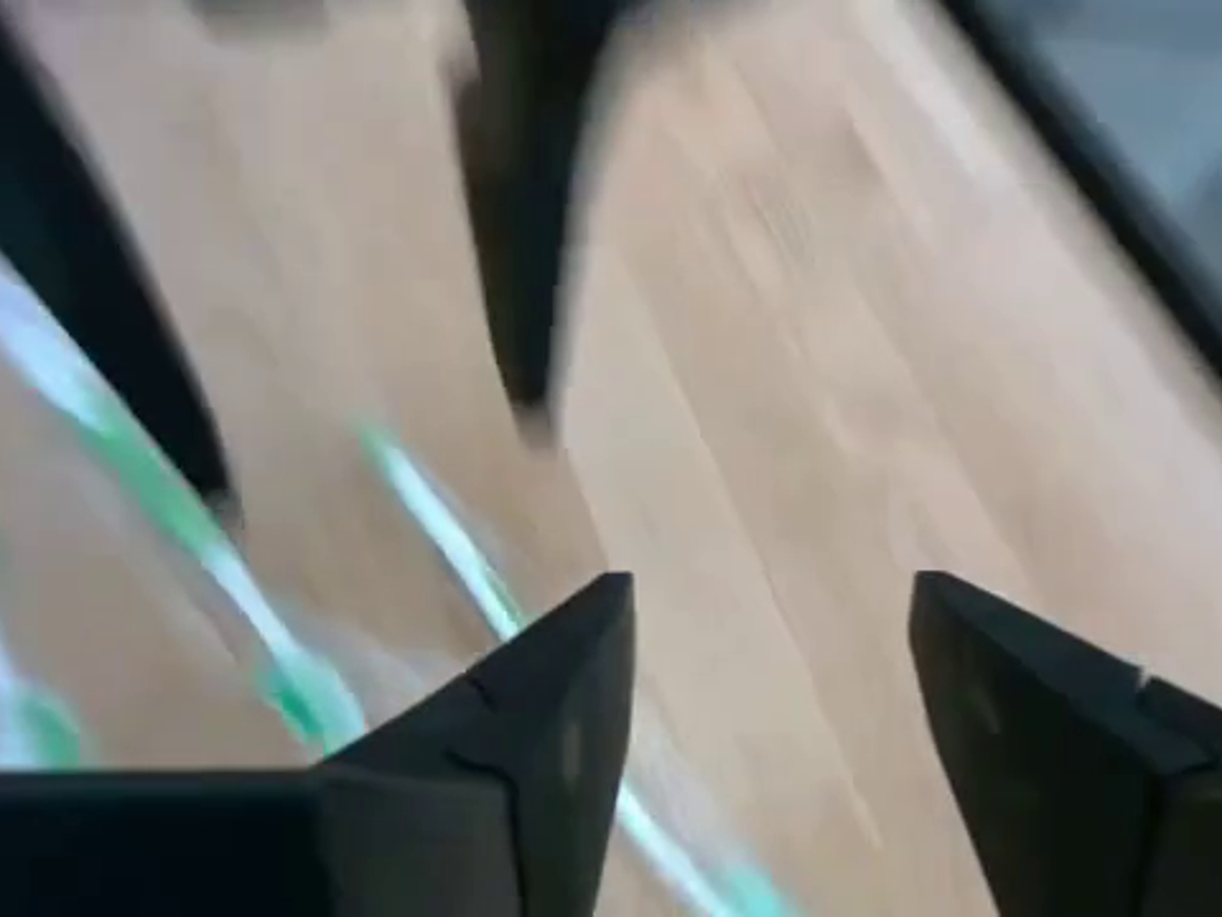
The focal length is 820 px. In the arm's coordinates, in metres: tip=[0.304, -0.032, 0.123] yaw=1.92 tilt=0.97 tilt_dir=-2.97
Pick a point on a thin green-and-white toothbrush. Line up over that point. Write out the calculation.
Thin green-and-white toothbrush: at (31, 724)
Going straight down, the gripper lands at: (613, 793)
Error right in the picture ≈ -0.131 m
Error up in the picture ≈ 0.005 m
Picture right, in the arm's axes = (cos(yaw), sin(yaw)) = (cos(1.92), sin(1.92)) = (-0.342, 0.940)
Picture up, in the arm's axes = (-sin(yaw), cos(yaw)) = (-0.940, -0.342)
Move = error right * picture right + error up * picture up = -0.131 * (-0.342, 0.940) + 0.005 * (-0.940, -0.342) = (0.040, -0.125) m
Target = tip + move = (0.304, -0.032) + (0.040, -0.125) = (0.344, -0.157) m
Length of the move = sqrt(0.040^2 + (-0.125)^2) = 0.131 m
Lined up to begin with (within 0.02 m)? 0.131 >= 0.02, so no
